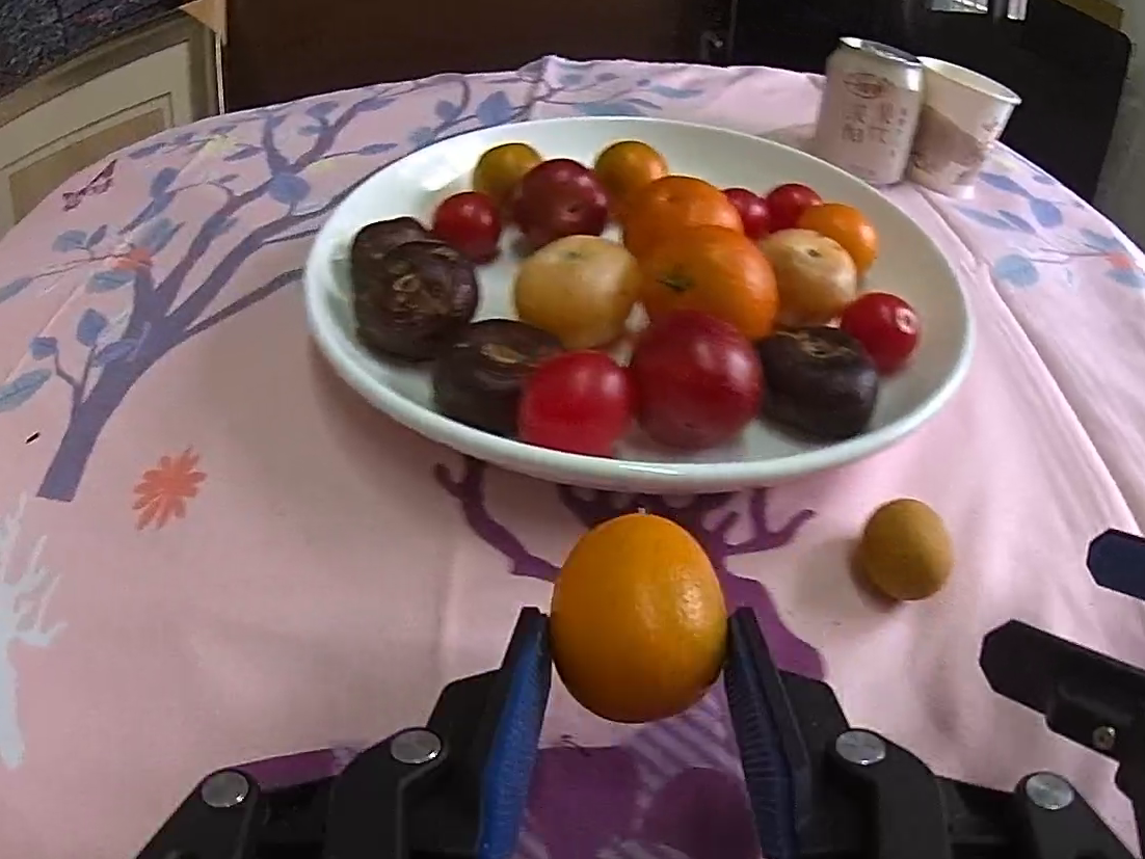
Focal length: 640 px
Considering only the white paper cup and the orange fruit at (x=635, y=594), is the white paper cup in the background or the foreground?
The background.
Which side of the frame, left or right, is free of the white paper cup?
Left.
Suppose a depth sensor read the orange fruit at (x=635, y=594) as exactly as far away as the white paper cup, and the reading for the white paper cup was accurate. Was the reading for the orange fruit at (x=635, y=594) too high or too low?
Too high.
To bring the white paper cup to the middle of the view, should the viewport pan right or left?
Right.
